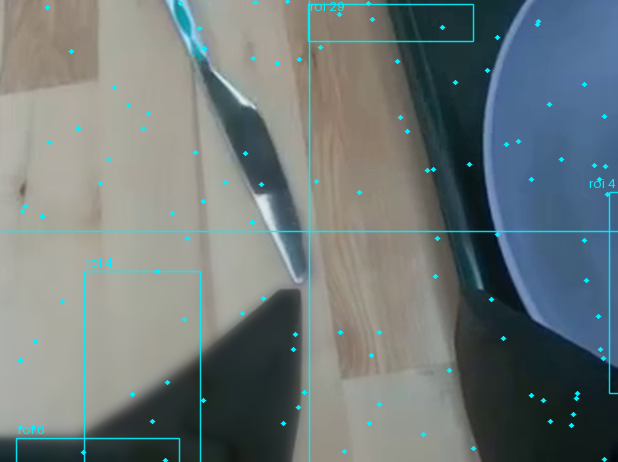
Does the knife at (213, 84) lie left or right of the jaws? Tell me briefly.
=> Easy: left.
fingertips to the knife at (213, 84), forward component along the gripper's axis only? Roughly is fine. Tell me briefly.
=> 0.18 meters from the fingertips.
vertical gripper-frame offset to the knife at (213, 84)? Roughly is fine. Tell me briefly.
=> Estimate: 0.01 meters up.
